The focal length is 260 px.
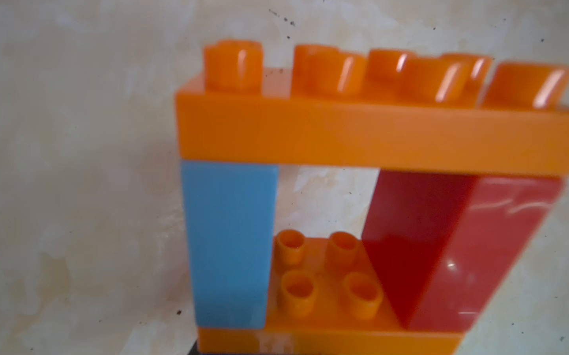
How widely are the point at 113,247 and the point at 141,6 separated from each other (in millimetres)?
107

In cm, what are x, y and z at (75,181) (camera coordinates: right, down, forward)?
(-9.7, 0.2, 11.4)

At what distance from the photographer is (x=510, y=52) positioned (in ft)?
0.554

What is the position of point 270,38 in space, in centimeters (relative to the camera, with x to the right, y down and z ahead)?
(-0.8, -6.5, 13.5)

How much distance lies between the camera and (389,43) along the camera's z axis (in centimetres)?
15.0

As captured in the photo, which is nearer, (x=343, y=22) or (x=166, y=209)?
(x=166, y=209)

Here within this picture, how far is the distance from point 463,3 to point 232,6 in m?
0.130

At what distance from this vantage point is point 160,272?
0.123m

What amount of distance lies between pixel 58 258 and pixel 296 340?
0.120 m

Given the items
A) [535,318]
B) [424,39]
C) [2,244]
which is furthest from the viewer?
[535,318]

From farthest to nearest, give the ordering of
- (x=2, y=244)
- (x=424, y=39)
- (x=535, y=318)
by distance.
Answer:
(x=535, y=318)
(x=424, y=39)
(x=2, y=244)

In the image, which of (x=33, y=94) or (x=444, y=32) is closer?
(x=33, y=94)

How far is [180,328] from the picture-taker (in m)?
0.126

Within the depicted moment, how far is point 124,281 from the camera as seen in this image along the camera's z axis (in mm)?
120

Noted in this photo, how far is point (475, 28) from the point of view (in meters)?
0.163

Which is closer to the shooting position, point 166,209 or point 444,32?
point 166,209

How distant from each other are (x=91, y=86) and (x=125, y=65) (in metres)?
0.018

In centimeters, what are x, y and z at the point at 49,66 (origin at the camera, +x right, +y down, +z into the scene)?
(-10.6, -4.7, 11.1)

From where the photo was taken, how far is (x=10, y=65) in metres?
0.108

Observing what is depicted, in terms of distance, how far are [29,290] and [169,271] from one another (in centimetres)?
6.2

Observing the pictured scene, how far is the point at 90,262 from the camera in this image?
11.6 centimetres

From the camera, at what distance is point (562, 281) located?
181 millimetres

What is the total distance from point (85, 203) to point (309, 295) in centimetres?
11.4
